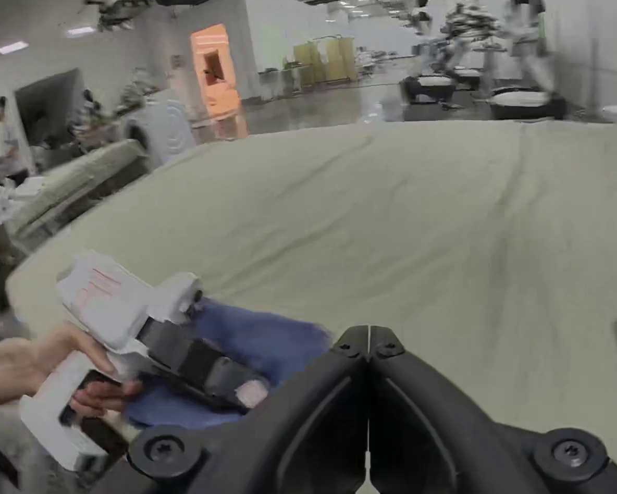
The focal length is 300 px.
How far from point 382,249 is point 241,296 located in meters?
0.206

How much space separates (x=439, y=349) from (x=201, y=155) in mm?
1253

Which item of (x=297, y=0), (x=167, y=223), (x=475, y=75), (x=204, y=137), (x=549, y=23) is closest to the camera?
(x=167, y=223)

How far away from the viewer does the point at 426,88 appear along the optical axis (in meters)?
3.072

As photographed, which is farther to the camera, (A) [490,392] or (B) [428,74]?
(B) [428,74]

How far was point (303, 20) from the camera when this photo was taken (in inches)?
250.38

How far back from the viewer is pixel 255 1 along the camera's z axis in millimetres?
5425

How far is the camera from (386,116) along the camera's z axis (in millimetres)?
3313

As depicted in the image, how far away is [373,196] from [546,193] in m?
0.335

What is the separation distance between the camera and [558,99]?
153.0cm

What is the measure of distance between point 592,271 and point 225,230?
0.608 m

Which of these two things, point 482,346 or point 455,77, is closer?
point 482,346

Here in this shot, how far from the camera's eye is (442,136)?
0.780 m

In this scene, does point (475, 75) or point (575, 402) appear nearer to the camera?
point (575, 402)

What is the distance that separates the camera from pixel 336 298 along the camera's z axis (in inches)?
14.00

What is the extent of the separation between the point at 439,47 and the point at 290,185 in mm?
3807

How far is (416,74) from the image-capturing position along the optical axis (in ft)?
10.485

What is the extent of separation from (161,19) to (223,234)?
8.523 m

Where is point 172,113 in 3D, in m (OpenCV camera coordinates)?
(-1.450, -1.280, 2.650)

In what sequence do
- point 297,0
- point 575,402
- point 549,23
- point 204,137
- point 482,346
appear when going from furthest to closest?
point 297,0
point 204,137
point 549,23
point 482,346
point 575,402

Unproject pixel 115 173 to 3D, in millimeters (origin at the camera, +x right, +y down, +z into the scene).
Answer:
(-1499, -484, 1942)

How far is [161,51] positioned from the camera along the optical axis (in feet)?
19.688

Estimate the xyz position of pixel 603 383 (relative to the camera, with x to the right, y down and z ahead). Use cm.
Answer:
(25.0, 14.0, 15.6)
